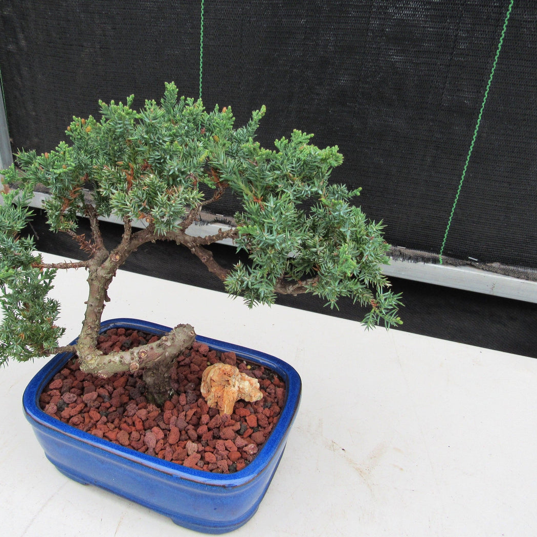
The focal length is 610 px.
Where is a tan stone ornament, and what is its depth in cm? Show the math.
Position in the image: (227, 387)
Edges: (202, 383), (262, 393)
Size in pixels = √((262 - 202)² + (393 - 383)²) = 61 px
True size ≈ 4.8 cm
Depth = focal length · true size / size in pixels = 610 · 4.8 / 61 = 48.0 cm
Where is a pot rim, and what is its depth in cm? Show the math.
Position in the image: (153, 460)
Edges: (22, 398), (292, 422)
Size in pixels = √((292 - 22)² + (422 - 398)²) = 271 px
True size ≈ 19.7 cm
Depth = focal length · true size / size in pixels = 610 · 19.7 / 271 = 44.3 cm
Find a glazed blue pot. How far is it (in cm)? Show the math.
Position in the image: (157, 474)
Edges: (36, 431), (275, 469)
Size in pixels = √((275 - 36)² + (469 - 431)²) = 242 px
True size ≈ 17.2 cm
Depth = focal length · true size / size in pixels = 610 · 17.2 / 242 = 43.4 cm
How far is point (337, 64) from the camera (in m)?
0.622
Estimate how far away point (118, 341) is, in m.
0.530
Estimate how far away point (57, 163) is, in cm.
40.7
